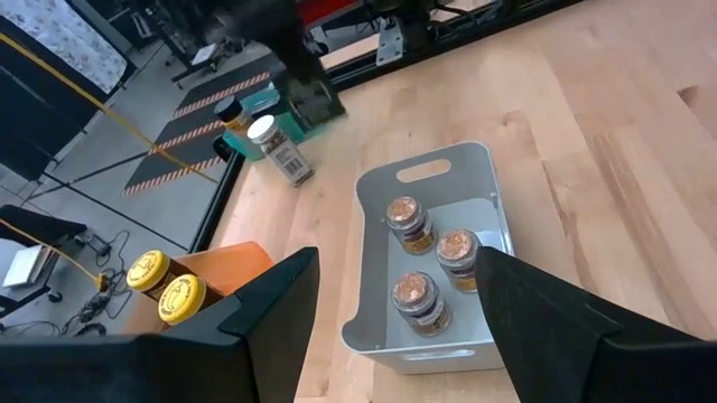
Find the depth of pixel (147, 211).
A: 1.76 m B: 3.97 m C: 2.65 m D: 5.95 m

C: 2.65 m

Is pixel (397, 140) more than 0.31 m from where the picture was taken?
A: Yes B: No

A: Yes

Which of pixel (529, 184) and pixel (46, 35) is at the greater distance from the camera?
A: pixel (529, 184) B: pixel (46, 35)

B: pixel (46, 35)

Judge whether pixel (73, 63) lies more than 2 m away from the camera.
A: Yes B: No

A: Yes

